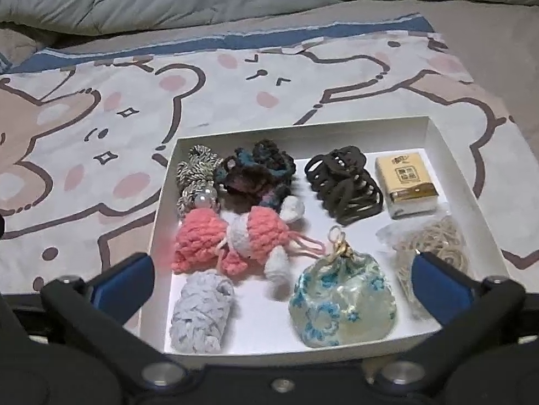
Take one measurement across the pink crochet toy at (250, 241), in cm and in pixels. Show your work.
Actual size ≈ 6.3 cm
Endpoints: (244, 271), (258, 206)
Apparent size = √((258 − 244)² + (271 − 206)²) = 66 px
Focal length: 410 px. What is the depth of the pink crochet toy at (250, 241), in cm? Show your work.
Depth = focal length × actual size / apparent size = 410 × 6.3 / 66 = 39.1 cm
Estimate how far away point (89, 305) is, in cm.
7.3
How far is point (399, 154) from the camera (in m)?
0.50
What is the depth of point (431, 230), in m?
0.36
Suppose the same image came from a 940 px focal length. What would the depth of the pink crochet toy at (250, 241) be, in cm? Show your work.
Depth = focal length × actual size / apparent size = 940 × 6.3 / 66 = 89.7 cm
